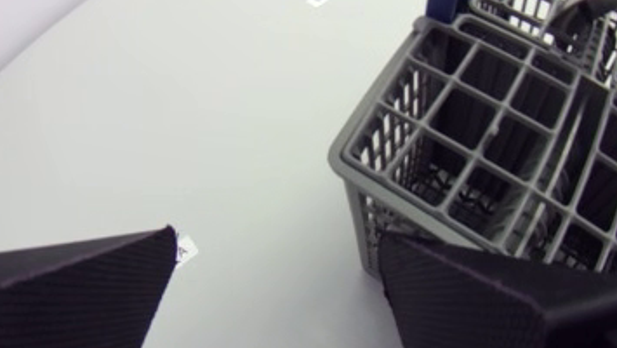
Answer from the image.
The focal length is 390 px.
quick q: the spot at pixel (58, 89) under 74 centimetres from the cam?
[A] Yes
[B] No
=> [A]
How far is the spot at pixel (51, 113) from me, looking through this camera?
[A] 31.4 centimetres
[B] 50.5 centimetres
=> [A]
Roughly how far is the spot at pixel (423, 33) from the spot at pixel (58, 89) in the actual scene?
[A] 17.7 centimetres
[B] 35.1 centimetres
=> [B]
